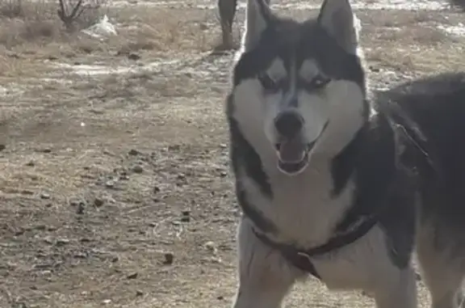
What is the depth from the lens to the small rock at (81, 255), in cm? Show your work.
Edge pixels: (73, 255), (87, 255)
True span parallel to the image plane ≈ 8.1 cm
Span in pixels = 87 - 73 = 14 px
Focal length ≈ 1010 px
Depth = focal length × true span / span in pixels = 1010 × 8.1 / 14 = 584.4 cm
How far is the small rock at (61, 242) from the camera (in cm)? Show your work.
Edge pixels: (55, 243), (69, 242)
True span parallel to the image plane ≈ 9.4 cm
Span in pixels = √((69 - 55)² + (243 - 242)²) = 14 px
Depth = focal length × true span / span in pixels = 1010 × 9.4 / 14 = 678.1 cm
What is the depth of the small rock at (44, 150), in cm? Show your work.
Edge pixels: (35, 150), (51, 150)
True span parallel to the image plane ≈ 14.1 cm
Span in pixels = 51 - 35 = 16 px
Depth = focal length × true span / span in pixels = 1010 × 14.1 / 16 = 890.1 cm
